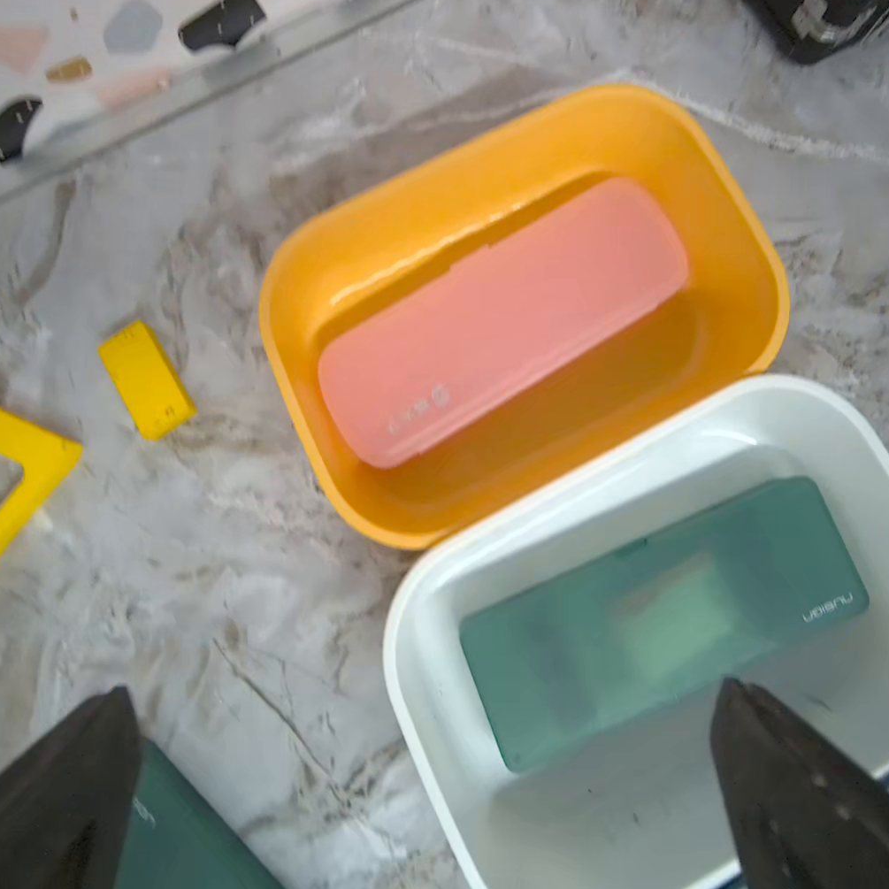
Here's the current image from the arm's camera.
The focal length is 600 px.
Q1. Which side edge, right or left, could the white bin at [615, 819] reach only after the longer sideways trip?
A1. Left

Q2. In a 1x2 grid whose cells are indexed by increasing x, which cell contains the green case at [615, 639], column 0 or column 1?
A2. Column 1

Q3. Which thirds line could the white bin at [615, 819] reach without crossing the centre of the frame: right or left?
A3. Right

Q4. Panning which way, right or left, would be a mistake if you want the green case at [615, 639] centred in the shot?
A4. Left

